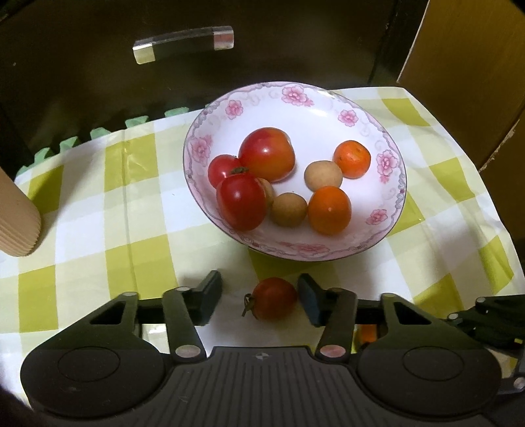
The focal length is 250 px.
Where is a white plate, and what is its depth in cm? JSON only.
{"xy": [328, 109], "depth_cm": 22.4}
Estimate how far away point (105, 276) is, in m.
0.16
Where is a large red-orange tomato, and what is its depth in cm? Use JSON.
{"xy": [267, 155], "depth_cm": 16.9}
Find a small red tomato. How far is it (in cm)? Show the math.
Pixel: (274, 298)
Opposite edges: (268, 320), (273, 277)
Apparent size = √((273 − 268)² + (320 − 277)²) = 43 px
True size ≈ 2.7 cm
Depth = focal length × true size / apparent size = 250 × 2.7 / 43 = 15.7 cm
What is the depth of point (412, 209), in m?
0.20
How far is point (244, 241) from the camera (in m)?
0.14
